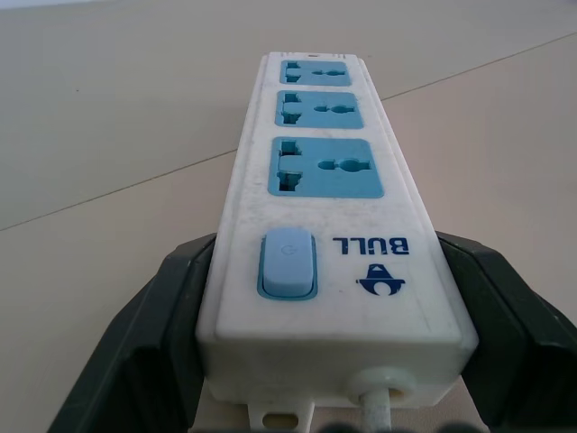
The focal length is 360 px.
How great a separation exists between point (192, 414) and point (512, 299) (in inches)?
2.45

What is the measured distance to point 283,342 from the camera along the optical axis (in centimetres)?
6.6

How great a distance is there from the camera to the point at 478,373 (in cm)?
6.7

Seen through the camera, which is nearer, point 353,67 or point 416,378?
point 416,378

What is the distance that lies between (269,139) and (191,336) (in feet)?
0.232

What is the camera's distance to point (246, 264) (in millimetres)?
76

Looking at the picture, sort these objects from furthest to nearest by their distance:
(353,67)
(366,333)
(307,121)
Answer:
1. (353,67)
2. (307,121)
3. (366,333)

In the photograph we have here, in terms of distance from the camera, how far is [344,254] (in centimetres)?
7.9

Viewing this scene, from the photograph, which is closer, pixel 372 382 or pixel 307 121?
pixel 372 382

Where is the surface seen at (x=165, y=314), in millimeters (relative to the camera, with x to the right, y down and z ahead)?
(-21, 16, 61)

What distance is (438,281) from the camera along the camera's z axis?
0.241 ft

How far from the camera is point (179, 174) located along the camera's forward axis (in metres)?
0.171

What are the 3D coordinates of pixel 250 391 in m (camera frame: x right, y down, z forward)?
(-0.009, 0.038, 0.078)

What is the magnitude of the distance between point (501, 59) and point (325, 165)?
271 millimetres

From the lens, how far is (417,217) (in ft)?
0.288

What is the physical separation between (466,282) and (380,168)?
0.146 ft

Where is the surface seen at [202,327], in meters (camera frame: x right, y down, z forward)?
(-0.016, 0.021, 0.067)

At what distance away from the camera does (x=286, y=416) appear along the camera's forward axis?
84 millimetres

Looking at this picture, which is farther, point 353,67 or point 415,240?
point 353,67

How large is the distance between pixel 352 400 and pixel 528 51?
358 mm

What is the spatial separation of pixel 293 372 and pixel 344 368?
0.034 feet

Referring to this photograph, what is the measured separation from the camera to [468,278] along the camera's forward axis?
0.072 meters

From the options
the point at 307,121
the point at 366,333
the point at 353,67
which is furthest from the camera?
the point at 353,67
